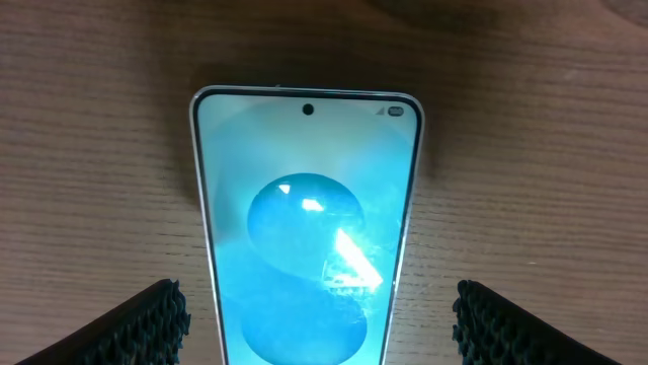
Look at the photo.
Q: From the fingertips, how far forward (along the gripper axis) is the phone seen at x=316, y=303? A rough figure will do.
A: 2cm.
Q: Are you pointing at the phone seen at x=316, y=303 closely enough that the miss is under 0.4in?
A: No.
